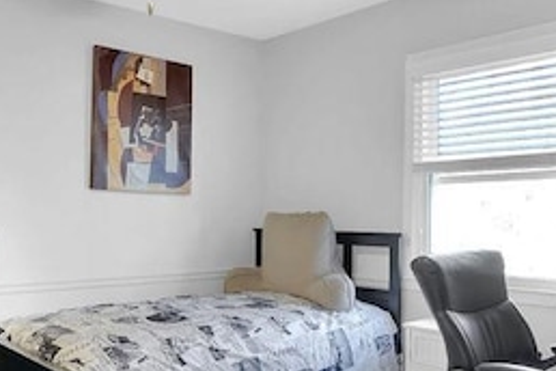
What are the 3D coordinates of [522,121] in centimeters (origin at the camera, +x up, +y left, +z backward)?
(29, -113, -326)

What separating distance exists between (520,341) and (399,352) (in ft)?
3.69

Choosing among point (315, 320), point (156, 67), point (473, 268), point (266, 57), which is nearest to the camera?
point (473, 268)

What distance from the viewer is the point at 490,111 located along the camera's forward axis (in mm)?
3359

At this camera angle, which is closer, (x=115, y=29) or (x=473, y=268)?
(x=473, y=268)

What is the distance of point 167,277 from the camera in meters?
3.71

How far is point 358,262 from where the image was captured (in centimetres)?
377

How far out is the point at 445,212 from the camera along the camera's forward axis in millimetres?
3509

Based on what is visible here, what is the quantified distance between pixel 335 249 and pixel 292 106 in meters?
1.06

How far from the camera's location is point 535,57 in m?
3.20

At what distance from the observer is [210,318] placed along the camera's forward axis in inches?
111

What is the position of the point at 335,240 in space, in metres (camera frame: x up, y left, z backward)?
(-0.34, -0.31, -3.76)

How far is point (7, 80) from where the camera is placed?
116 inches

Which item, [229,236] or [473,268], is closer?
[473,268]

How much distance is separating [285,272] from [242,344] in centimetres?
98

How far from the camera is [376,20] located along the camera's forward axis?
3800mm

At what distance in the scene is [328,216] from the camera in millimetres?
3724

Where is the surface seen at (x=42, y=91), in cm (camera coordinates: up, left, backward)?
(51, 128, -309)

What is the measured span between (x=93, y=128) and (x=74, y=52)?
0.43 meters

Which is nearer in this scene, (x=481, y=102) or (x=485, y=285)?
(x=485, y=285)

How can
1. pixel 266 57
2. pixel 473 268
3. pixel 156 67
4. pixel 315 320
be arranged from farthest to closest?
pixel 266 57 > pixel 156 67 > pixel 315 320 > pixel 473 268

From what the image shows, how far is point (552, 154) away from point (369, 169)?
3.20 feet

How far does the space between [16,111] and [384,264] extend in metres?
2.24
